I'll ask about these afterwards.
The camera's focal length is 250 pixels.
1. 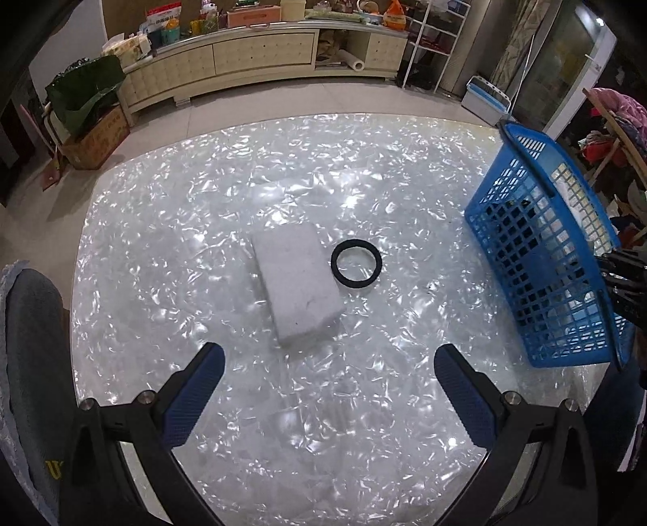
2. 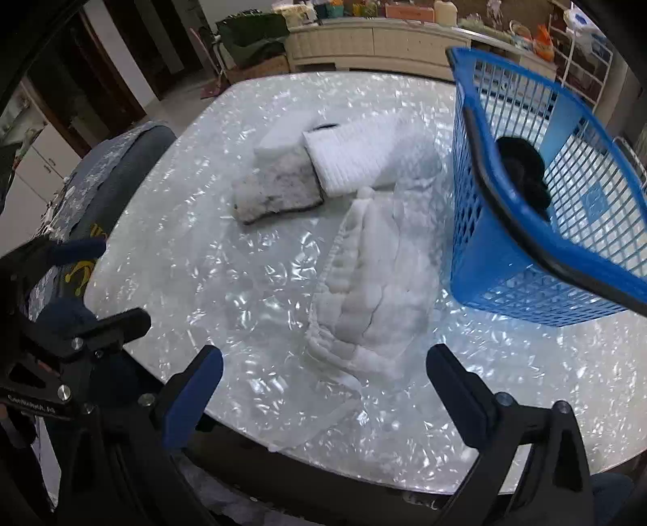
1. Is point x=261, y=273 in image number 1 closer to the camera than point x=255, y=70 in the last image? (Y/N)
Y
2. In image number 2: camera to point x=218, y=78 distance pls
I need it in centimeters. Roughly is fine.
~133cm
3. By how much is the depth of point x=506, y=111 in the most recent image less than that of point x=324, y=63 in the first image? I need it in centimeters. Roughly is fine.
93cm
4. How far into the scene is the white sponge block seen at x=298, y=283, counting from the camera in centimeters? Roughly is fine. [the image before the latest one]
~19cm
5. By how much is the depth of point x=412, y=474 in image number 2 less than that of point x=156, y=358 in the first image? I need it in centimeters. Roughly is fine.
4cm
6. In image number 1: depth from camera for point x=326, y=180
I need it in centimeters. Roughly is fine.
~26cm
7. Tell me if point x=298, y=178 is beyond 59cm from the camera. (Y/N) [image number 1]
N
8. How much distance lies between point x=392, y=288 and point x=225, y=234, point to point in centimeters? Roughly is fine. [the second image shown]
~17cm
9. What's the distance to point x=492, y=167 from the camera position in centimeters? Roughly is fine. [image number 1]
~19cm
